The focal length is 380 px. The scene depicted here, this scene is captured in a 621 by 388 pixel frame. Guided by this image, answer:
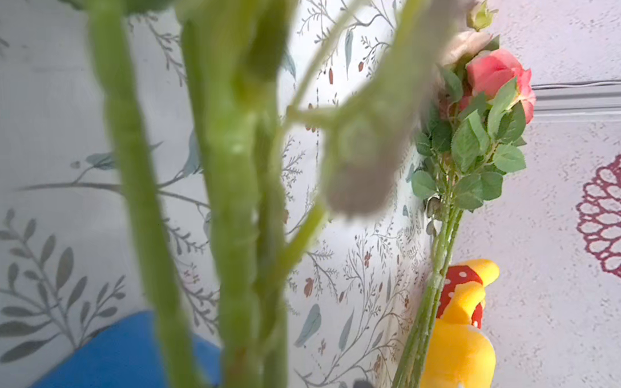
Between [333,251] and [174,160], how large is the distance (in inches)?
6.04

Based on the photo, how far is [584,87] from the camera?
24.73 inches

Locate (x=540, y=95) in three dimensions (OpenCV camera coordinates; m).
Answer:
(0.385, -0.156, 0.658)

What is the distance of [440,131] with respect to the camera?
1.437 feet

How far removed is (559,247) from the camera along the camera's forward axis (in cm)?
62.9

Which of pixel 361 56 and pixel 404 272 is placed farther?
pixel 404 272

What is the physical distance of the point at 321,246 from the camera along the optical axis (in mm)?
259

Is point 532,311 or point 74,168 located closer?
point 74,168

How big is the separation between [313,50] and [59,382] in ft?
0.607

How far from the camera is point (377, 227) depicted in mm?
344

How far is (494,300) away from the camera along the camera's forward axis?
653 mm

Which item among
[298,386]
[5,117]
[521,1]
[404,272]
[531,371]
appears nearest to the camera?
[5,117]

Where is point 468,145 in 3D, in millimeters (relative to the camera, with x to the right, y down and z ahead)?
(166, -48, 413)

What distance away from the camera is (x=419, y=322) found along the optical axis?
38.6cm

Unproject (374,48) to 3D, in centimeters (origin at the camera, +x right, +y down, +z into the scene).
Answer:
(4.9, -10.8, 30.3)

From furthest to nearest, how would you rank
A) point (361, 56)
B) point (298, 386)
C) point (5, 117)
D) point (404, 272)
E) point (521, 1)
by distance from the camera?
point (521, 1) > point (404, 272) > point (361, 56) > point (298, 386) > point (5, 117)

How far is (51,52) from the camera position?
0.098 metres

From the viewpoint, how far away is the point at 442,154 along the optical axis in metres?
0.436

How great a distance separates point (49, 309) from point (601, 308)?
2.321 feet

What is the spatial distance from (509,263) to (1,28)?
712 mm

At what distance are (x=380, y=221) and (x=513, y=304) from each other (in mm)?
422

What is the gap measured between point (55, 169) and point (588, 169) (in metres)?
0.738

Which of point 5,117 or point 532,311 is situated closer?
point 5,117
